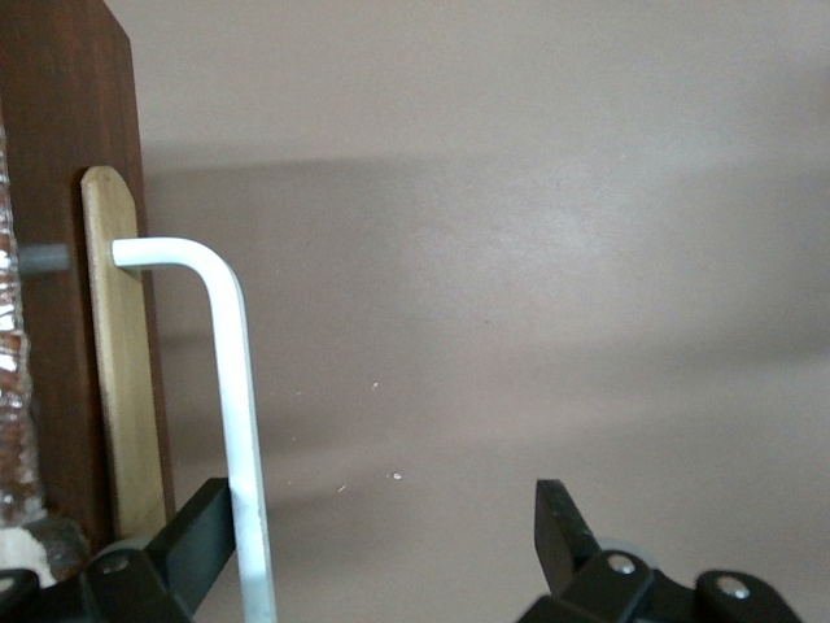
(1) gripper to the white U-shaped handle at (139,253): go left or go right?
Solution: left
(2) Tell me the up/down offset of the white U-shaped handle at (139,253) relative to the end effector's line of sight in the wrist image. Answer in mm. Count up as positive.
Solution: +82
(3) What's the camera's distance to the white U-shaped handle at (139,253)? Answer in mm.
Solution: 139
